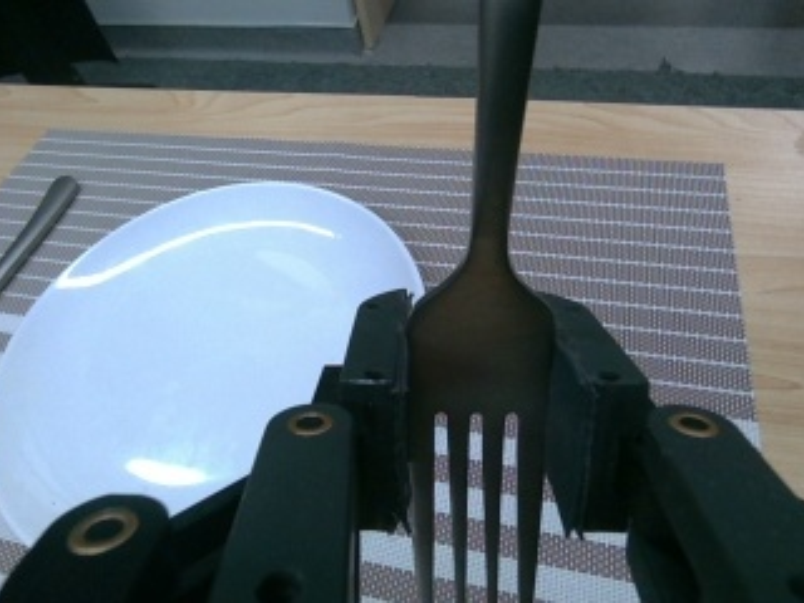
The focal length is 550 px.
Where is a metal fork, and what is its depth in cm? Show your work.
Pixel: (478, 325)
Endpoints: (420, 300), (538, 300)
Size in the image = 538 − 420 = 118 px
True size ≈ 1.9 cm
Distance = focal length × true size / size in the image = 550 × 1.9 / 118 = 8.9 cm
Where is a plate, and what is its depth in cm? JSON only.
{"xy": [179, 337], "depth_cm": 26.6}
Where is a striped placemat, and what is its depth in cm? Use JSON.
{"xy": [624, 237], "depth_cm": 27.5}
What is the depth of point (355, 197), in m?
0.31
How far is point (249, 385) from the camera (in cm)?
24.6
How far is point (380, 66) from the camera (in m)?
1.41
